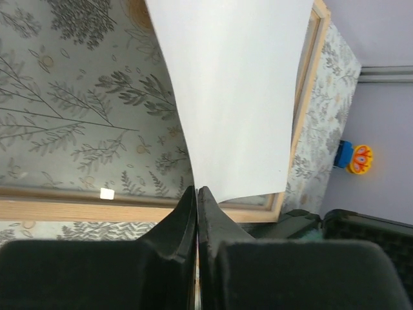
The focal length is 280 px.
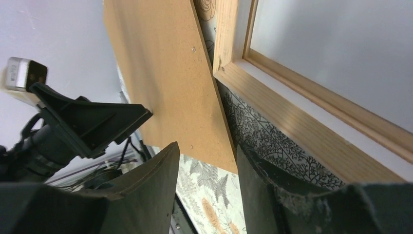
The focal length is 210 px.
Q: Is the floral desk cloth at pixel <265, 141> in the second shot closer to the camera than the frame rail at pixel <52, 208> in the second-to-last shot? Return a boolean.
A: true
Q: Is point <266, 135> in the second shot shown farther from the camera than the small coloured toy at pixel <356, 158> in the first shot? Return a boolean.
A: false
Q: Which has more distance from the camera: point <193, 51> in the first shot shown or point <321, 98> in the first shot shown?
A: point <321, 98> in the first shot shown
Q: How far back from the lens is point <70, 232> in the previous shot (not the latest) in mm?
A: approx. 237 millimeters
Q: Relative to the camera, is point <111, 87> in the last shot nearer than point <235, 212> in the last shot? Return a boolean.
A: false
